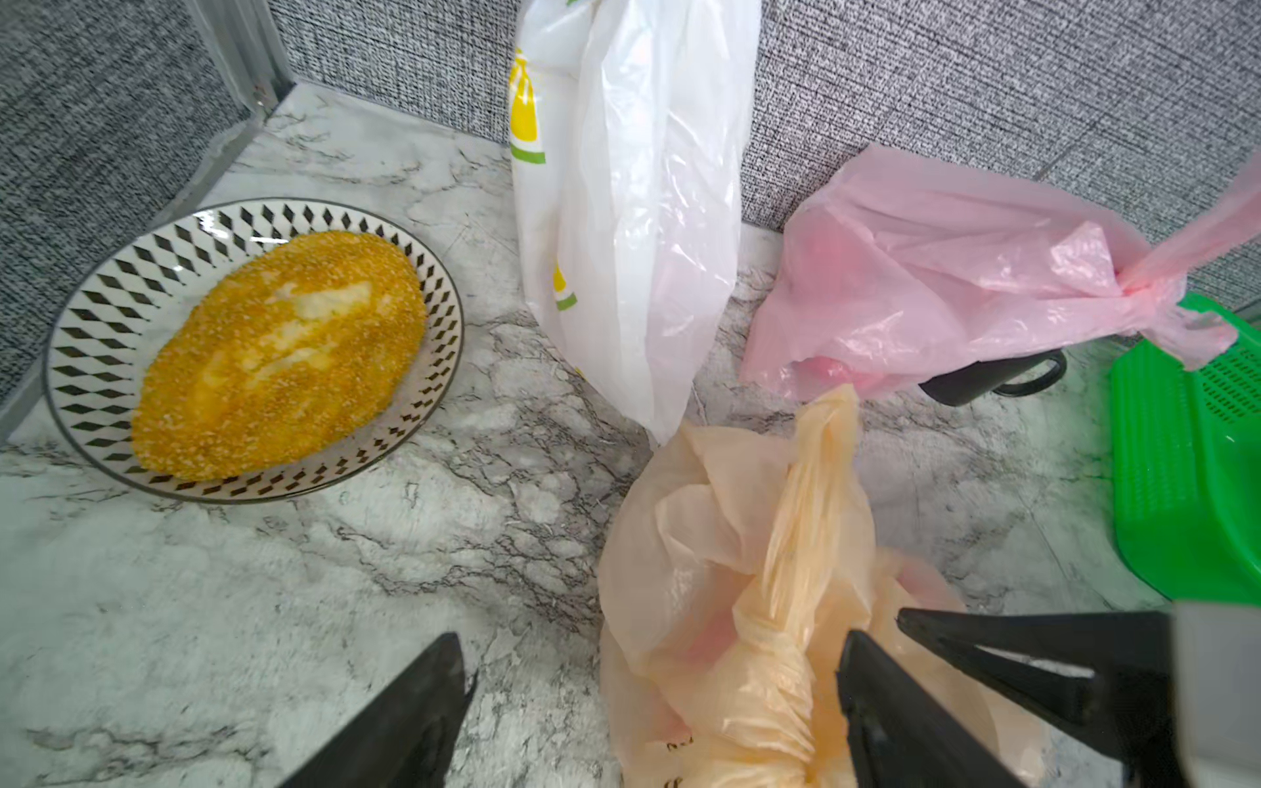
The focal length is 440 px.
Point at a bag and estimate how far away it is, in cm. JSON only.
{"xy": [632, 75], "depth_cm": 20.4}
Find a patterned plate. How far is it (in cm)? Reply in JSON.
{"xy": [129, 307], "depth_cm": 26.5}
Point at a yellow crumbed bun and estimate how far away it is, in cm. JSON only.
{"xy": [286, 359], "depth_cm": 22.8}
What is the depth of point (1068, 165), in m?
0.47
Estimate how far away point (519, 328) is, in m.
0.36
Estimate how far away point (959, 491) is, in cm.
41.0
